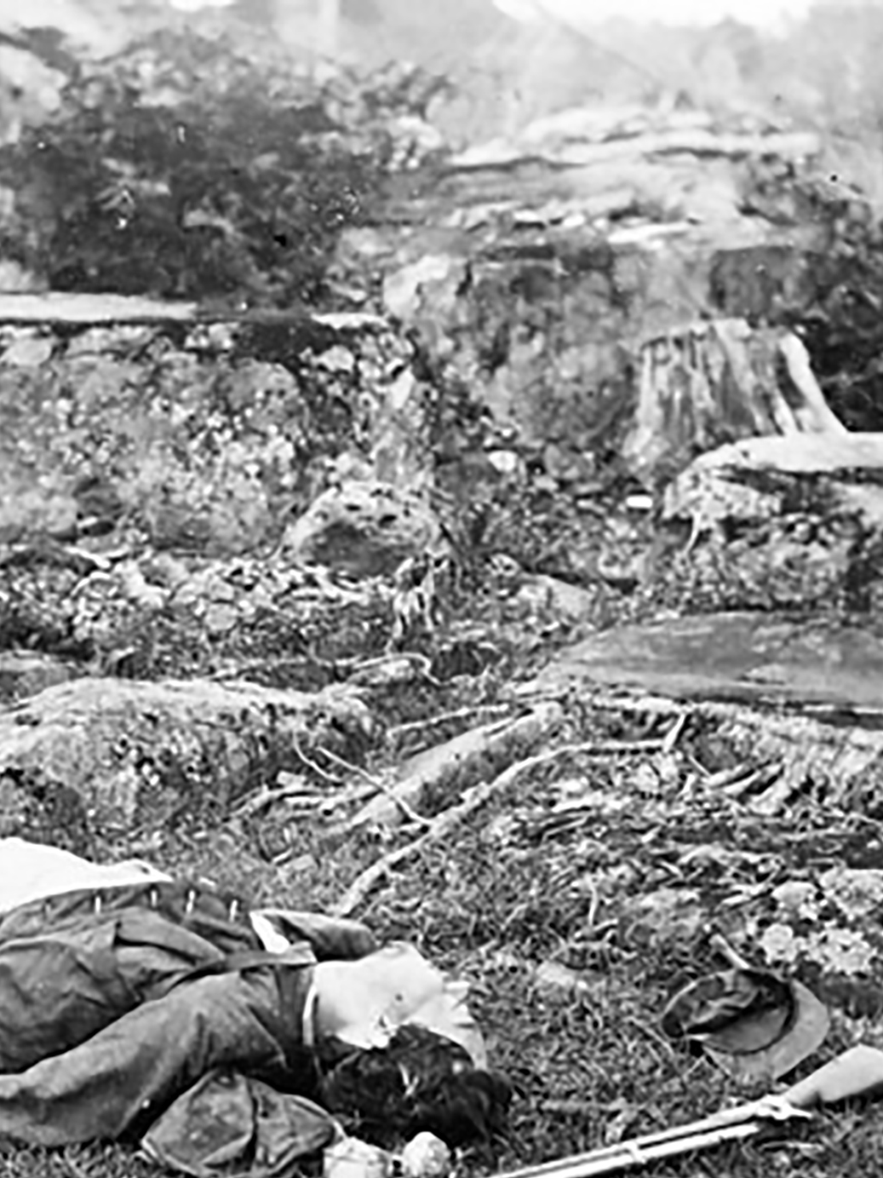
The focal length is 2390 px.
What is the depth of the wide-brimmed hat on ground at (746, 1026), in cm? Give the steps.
Opposite edges: (692, 981), (805, 1059)
Physical size ≈ 28.0 cm
Size in pixels = √((805 − 692)² + (1059 − 981)²) = 137 px
Depth = focal length × physical size ÷ size in pixels = 2390 × 28.0 ÷ 137 = 488.5 cm
